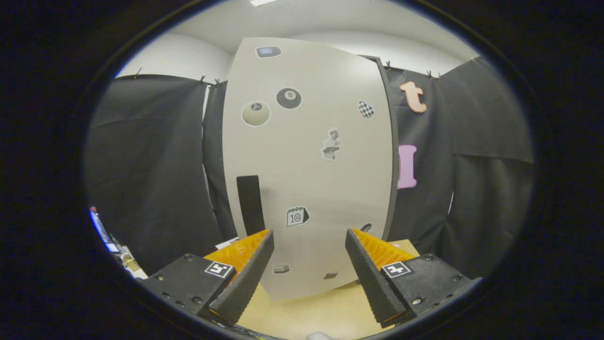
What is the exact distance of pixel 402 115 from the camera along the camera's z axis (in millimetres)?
803

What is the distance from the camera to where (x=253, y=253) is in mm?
100

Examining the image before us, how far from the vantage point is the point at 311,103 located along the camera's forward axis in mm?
227

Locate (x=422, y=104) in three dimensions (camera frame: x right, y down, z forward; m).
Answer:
(0.829, -0.586, 0.747)

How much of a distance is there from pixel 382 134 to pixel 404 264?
0.328 metres

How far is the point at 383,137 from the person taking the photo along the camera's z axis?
321mm

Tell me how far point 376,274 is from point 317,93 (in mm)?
283

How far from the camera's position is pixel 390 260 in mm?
79

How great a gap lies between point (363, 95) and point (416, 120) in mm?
834

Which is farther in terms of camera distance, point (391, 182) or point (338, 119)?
point (391, 182)

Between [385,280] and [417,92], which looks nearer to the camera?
[385,280]

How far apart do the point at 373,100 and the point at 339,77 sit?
10.8 centimetres

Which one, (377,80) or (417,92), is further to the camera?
(417,92)

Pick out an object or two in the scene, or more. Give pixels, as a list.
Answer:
- shoe cabinet door (306, 165)

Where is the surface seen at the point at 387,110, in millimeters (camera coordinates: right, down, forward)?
(205, -192, 321)

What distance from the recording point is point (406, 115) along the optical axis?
2.616 feet

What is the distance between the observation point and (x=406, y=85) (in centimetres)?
75.6

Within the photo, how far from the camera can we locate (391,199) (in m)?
0.363
